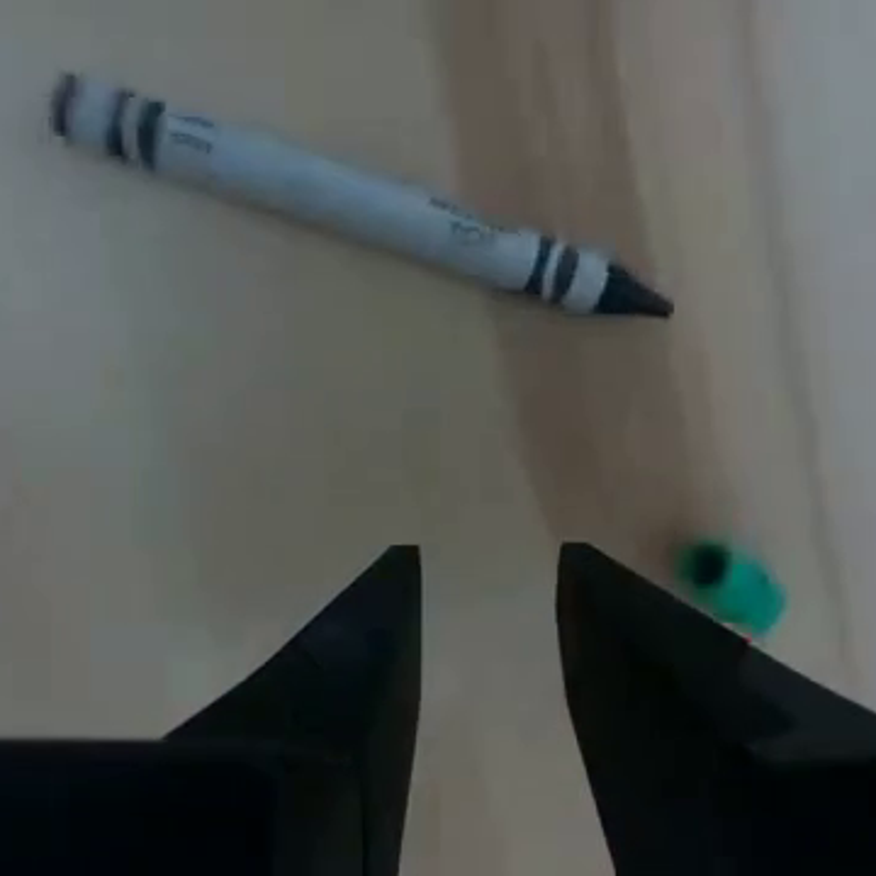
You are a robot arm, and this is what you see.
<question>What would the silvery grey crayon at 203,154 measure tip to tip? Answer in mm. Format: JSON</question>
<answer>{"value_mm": 95}</answer>
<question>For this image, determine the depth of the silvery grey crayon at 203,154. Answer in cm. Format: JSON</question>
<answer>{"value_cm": 10.9}</answer>
